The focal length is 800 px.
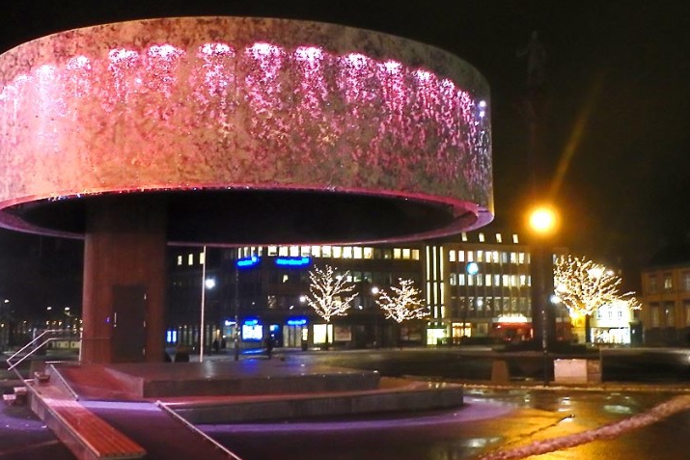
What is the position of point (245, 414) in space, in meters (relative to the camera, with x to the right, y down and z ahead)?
(-2.02, 3.75, 16.05)

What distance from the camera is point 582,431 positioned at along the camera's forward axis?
15159 millimetres

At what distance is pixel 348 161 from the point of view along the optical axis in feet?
61.6

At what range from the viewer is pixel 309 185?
60.6 ft

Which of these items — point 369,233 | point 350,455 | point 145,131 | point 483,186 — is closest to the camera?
point 350,455

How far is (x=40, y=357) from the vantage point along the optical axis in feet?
170

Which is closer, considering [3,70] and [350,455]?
[350,455]

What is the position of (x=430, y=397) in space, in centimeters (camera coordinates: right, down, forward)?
(203, 396, 1870)

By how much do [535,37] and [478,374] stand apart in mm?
18186

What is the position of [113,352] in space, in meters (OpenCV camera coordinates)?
(-6.53, 3.45, 22.28)

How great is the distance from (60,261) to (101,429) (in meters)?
71.4

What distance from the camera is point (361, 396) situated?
17.6 meters

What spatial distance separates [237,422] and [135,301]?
24.7ft

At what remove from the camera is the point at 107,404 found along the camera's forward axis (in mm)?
15783

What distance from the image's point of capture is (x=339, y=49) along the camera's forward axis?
62.2ft

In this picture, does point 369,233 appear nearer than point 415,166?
No

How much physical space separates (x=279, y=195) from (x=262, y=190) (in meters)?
3.18

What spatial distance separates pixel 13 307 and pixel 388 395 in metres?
66.5

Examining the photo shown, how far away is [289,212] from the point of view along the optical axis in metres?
26.8

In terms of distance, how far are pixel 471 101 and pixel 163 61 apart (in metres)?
8.32

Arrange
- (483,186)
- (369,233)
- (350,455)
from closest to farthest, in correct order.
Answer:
(350,455), (483,186), (369,233)

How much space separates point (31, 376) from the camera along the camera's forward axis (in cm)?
2379

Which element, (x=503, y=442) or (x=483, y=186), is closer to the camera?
(x=503, y=442)
